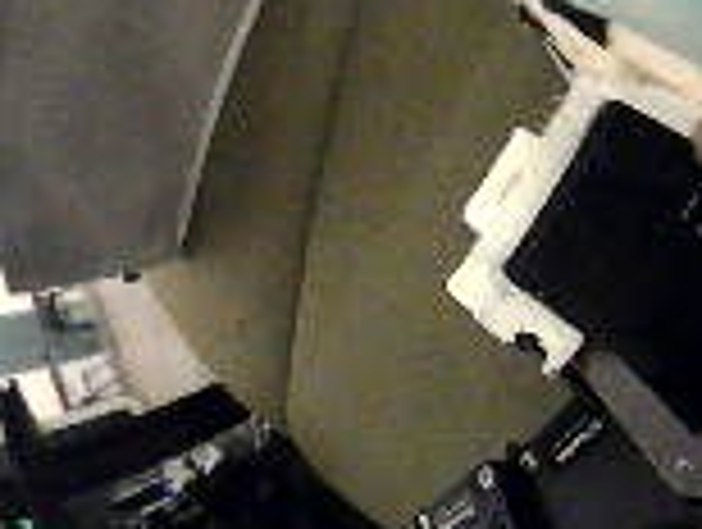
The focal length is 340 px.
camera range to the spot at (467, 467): 18 centimeters
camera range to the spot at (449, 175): 14 centimeters
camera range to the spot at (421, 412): 19 centimeters
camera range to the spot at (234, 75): 23 centimeters
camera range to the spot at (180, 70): 19 centimeters
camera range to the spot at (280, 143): 21 centimeters
